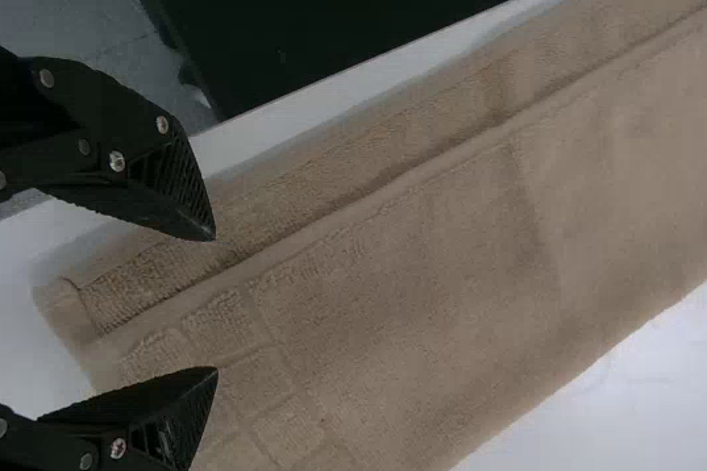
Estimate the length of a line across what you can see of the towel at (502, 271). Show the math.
Real size ≈ 17.7 cm
Opposite edges: (390, 94), (570, 379)
Size in the image = √((570 - 390)² + (379 - 94)²) = 337 px
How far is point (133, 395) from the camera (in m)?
0.146
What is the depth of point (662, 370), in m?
0.342
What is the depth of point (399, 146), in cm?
23.7
